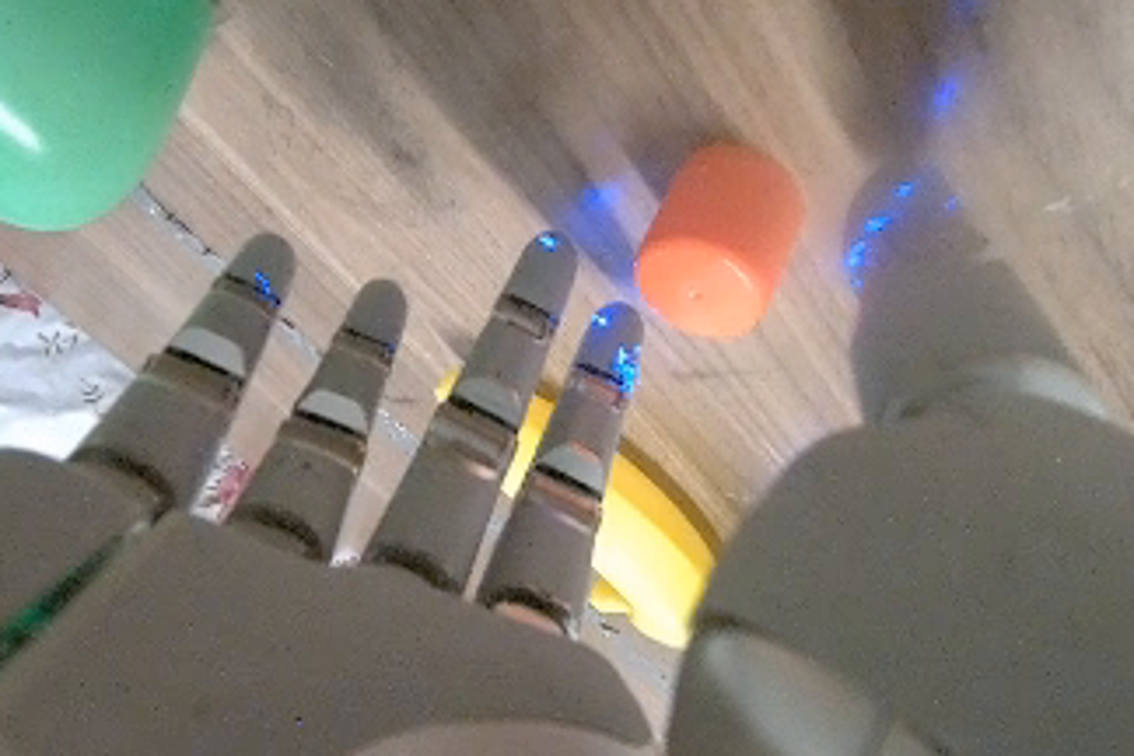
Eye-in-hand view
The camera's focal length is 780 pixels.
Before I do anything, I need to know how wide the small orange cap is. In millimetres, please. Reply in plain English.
Probably around 26mm.
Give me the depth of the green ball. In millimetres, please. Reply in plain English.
Depth: 148mm.
